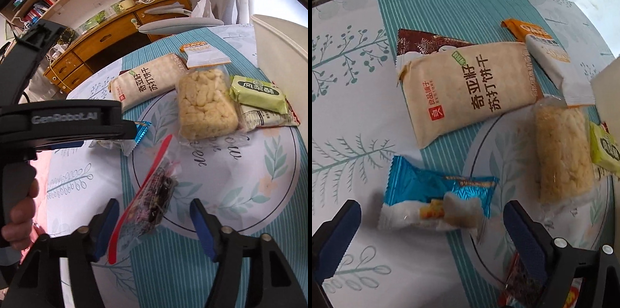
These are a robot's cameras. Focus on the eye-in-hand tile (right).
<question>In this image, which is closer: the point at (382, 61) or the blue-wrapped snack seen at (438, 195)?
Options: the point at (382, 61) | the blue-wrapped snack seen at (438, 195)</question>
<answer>the blue-wrapped snack seen at (438, 195)</answer>
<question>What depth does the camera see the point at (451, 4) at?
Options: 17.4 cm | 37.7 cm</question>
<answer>17.4 cm</answer>
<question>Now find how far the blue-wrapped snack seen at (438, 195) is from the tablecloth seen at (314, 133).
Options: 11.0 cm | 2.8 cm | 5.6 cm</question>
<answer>11.0 cm</answer>
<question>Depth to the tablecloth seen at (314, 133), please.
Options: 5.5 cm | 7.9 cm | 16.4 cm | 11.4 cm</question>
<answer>11.4 cm</answer>
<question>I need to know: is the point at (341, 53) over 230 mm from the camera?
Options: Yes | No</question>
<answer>No</answer>
